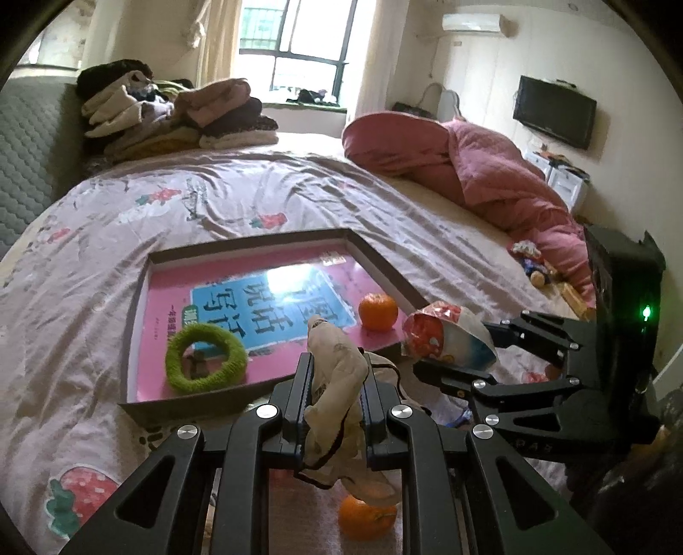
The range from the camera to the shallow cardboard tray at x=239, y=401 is 17.4 cm.
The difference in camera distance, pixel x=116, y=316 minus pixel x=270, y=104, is -193.6 cm.
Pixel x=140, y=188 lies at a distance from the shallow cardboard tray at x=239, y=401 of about 63.9 cm.
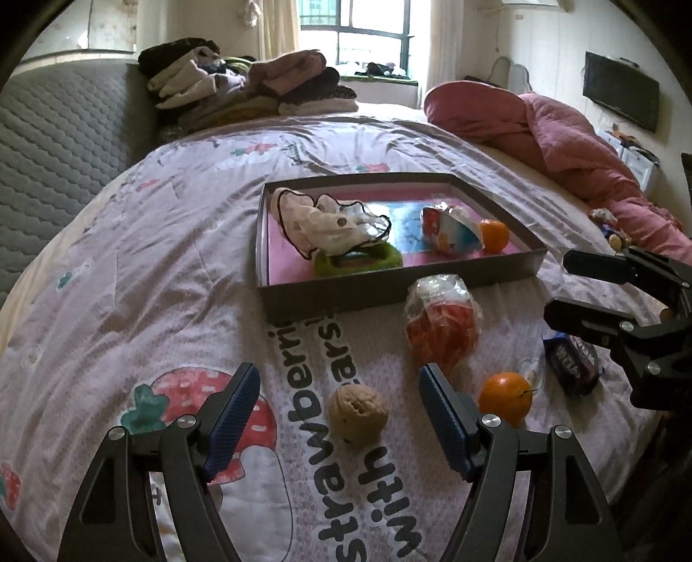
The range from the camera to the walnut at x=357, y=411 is 13.2 cm.
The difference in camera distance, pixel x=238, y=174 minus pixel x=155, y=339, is 24.4 cm.
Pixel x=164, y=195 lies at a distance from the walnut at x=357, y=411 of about 49.0 cm.
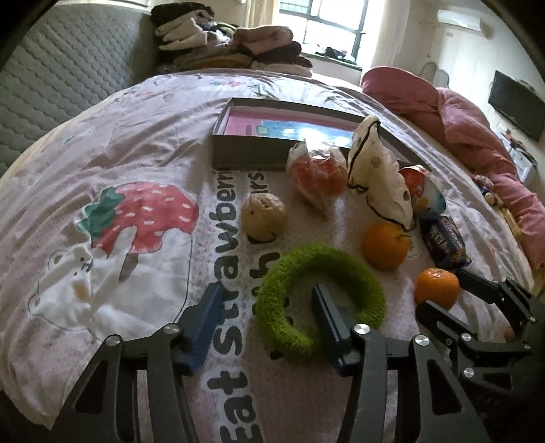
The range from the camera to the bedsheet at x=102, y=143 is 22.7 cm.
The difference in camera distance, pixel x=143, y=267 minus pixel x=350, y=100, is -45.6 cm.
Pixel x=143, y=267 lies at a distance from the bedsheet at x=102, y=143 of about 26.3 cm.
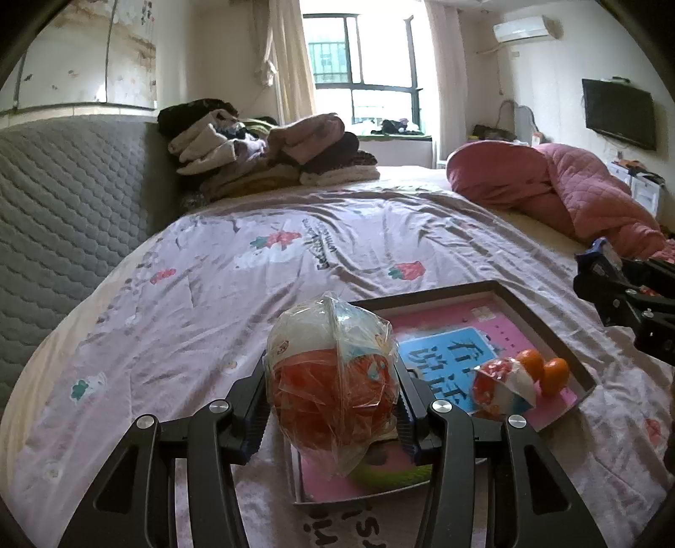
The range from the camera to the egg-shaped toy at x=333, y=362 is 7.4 cm.
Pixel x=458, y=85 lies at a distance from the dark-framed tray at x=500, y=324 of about 315.4 cm.
